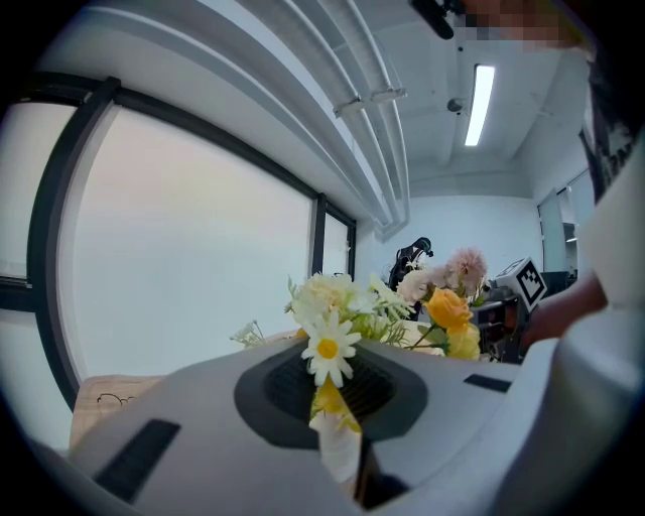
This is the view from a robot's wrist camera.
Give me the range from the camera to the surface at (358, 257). 2.08 m
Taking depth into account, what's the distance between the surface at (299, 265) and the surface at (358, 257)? 1.06 m
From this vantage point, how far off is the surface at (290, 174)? 1.06 m
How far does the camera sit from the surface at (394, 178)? 2.72 m
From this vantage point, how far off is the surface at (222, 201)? 0.72 m
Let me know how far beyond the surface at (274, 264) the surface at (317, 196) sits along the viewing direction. 0.32 m
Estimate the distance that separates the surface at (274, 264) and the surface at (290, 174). 0.69 m
